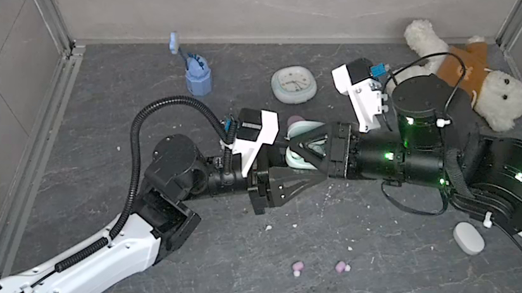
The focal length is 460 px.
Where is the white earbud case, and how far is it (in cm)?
(466, 239), 86.4 cm
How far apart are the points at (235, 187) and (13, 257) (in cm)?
54.8
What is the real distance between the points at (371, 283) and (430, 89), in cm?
52.9
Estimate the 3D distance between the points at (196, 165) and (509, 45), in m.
1.049
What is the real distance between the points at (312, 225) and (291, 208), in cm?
5.6
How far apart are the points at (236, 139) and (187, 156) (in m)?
0.063
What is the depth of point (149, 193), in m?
0.626
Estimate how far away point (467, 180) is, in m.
0.446
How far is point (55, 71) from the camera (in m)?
1.244
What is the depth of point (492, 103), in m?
1.034
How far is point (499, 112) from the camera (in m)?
1.039
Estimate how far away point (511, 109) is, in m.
1.034
